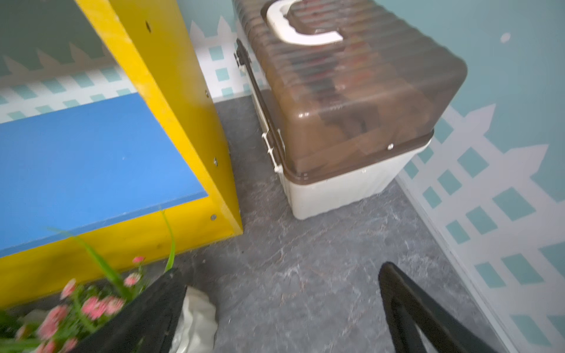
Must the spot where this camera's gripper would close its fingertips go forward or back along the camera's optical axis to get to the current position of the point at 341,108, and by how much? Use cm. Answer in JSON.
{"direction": "forward", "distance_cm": 6.6}

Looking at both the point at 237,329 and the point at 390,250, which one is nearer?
the point at 237,329

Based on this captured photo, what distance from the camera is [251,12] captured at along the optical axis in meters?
0.248

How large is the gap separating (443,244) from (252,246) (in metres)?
0.298

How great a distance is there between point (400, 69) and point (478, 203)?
222 millimetres

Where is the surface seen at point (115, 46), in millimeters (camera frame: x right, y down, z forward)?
(-80, -57, 97)

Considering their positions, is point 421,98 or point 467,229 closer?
point 421,98

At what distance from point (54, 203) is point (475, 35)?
493 millimetres

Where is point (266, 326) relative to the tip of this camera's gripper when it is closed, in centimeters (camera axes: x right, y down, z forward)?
(-1.5, 14.0, 16.4)

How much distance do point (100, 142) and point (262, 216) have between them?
245 mm

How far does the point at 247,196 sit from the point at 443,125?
0.323 m

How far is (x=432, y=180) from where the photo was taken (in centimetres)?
32.8

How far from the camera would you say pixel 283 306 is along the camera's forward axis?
0.885ft

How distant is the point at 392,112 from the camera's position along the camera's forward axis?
0.591 ft

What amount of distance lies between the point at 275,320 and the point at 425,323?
0.798 ft

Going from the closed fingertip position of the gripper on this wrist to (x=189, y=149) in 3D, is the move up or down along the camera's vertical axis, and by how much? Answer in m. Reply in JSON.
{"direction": "up", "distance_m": 0.067}

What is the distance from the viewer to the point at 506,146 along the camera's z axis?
0.218 meters

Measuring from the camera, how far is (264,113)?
26.0cm

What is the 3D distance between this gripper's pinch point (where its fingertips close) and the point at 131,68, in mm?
130

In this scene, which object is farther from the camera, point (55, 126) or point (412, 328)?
point (55, 126)

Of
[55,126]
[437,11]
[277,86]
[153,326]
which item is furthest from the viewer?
[55,126]

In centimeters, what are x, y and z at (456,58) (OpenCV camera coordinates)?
(15.9, -9.3, 17.5)

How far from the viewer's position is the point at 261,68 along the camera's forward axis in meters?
0.211

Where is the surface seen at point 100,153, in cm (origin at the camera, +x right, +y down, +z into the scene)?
(-22.1, -2.0, 24.6)

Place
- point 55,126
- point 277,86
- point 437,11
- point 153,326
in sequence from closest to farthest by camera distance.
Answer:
1. point 153,326
2. point 277,86
3. point 437,11
4. point 55,126

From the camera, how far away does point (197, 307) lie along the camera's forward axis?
0.217m

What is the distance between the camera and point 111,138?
0.848 feet
